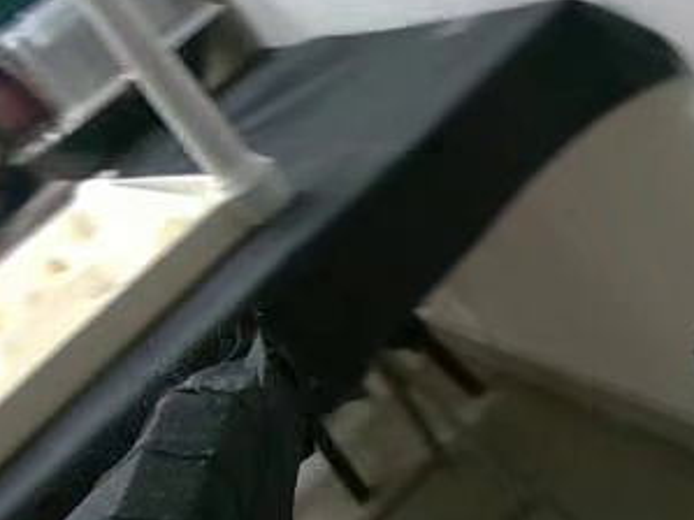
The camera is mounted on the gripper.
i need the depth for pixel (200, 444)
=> 3.1 in
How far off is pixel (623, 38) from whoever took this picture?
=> 29.4 in
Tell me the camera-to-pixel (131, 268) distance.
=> 34.8 in
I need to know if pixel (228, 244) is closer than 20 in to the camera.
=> no
